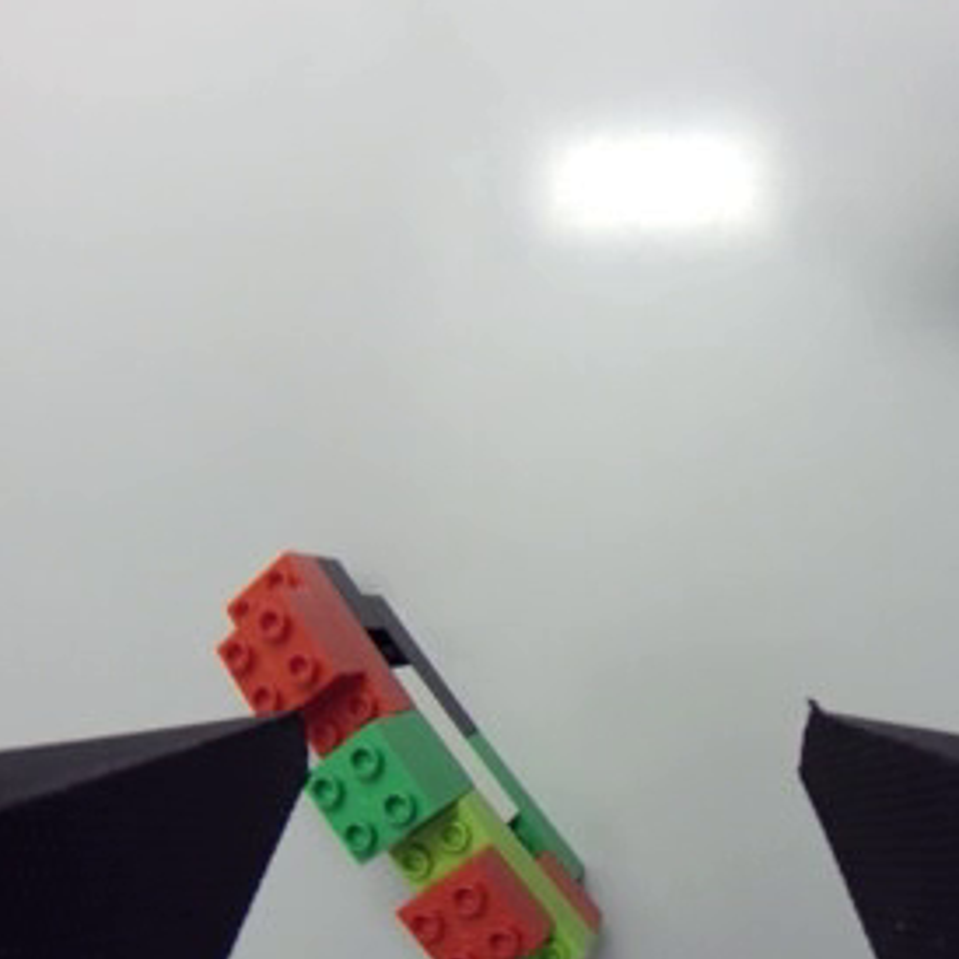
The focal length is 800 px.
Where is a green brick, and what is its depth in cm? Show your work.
Location: (386, 778)
Endpoints: (351, 735), (414, 824)
Apparent size = sqrt((414 - 351)^2 + (824 - 735)^2) = 109 px
Actual size: about 3.0 cm
Distance = focal length * actual size / apparent size = 800 * 3.0 / 109 = 22.0 cm
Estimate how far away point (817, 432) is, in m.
0.274
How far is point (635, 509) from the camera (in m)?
0.283
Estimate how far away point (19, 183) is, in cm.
37.5
